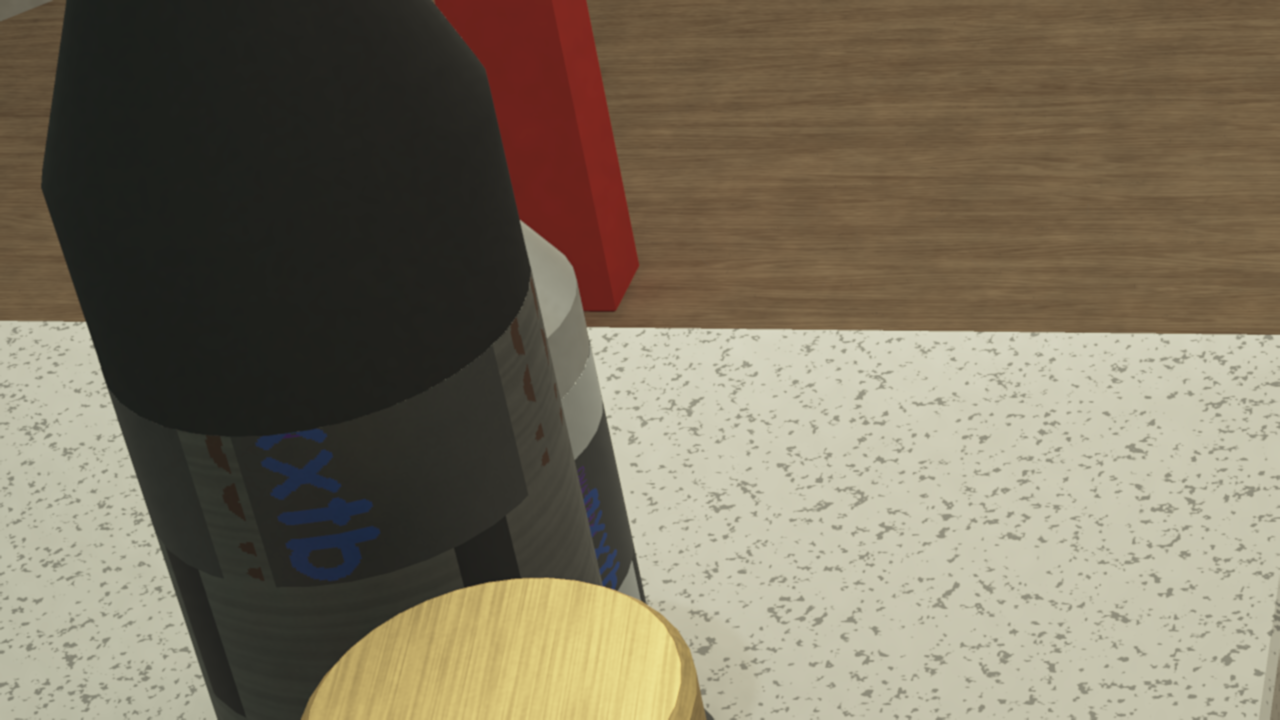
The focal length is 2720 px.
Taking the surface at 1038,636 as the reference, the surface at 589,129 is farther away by 67.6 in.
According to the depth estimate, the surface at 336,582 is 18.0 in from the camera.
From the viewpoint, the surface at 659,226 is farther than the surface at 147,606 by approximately 72.4 in.
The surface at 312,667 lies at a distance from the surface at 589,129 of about 73.4 in.
